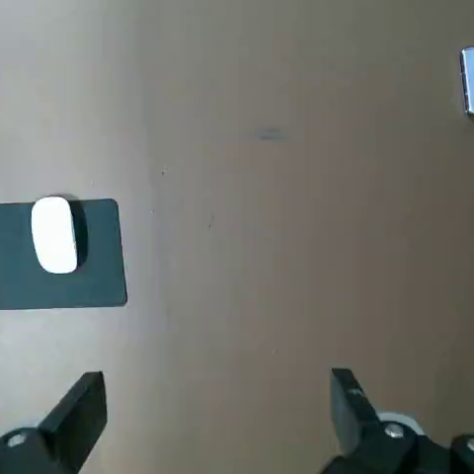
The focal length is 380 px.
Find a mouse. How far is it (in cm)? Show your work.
Position in the image: (54, 234)
Edge pixels: (48, 196), (58, 273)
Size in pixels = √((58 − 48)² + (273 − 196)²) = 78 px
Physical size ≈ 11.3 cm
Distance from the camera = focal length × physical size ÷ size in pixels = 380 × 11.3 ÷ 78 = 55.1 cm
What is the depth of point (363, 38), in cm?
51.5
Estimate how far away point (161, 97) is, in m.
0.533
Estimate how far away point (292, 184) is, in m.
0.548
